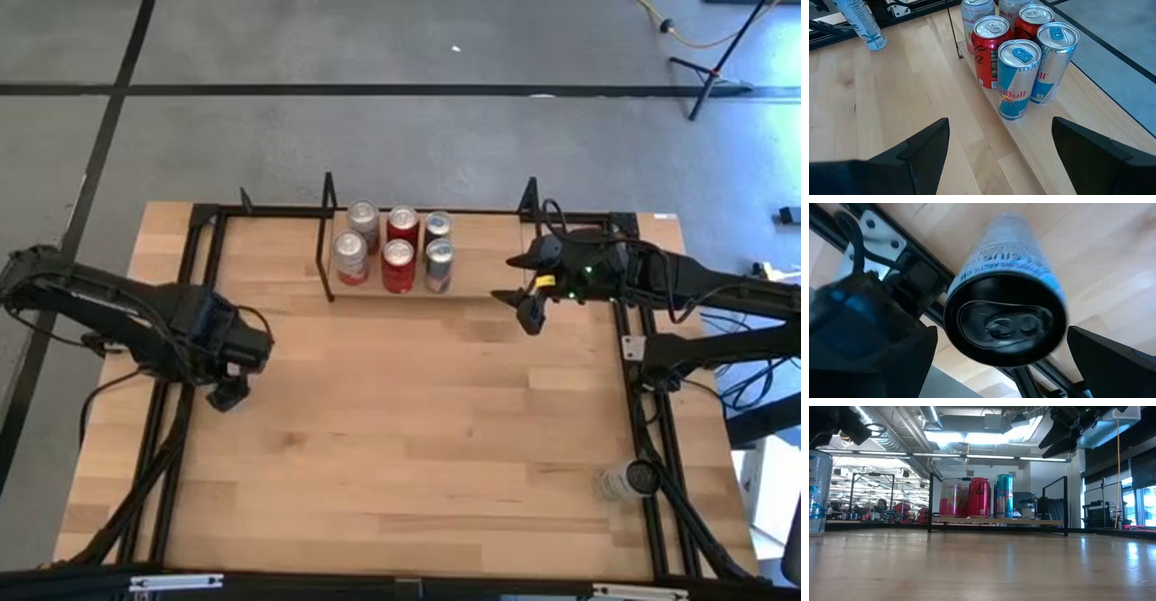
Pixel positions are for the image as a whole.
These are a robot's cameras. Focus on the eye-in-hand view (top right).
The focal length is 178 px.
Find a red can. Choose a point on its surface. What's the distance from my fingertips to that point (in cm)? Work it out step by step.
Where the fingertips would meet: pixel (999, 127), depth ≈ 10.9 cm
Red can: pixel (990, 50), depth ≈ 26.1 cm
Forward = object depth - fingertip depth = 26.1 - 10.9 = 15.2 cm
Right of the fingertips ≈ 0.2 cm
Down from the fingertips ≈ -8.9 cm
Straight-line distance = √(forward² + right² + down²) = √(15.2² + 0.2² + (-8.9)²) = 17.6 cm
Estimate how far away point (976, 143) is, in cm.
33.7
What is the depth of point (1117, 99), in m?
1.324
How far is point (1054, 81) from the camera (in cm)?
26.2
